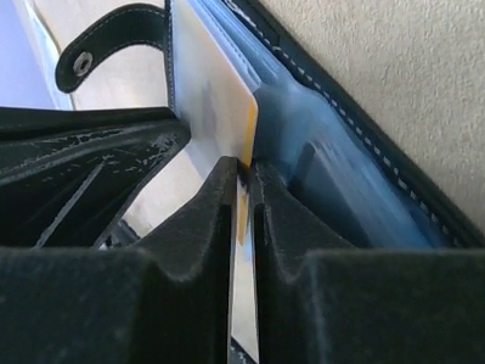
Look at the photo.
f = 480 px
How far are you from the wallet located at (357, 113)? Measure from the fingertips. Answer in centimetres. No need to be exact. Reply in plain English. Close to 5 cm.
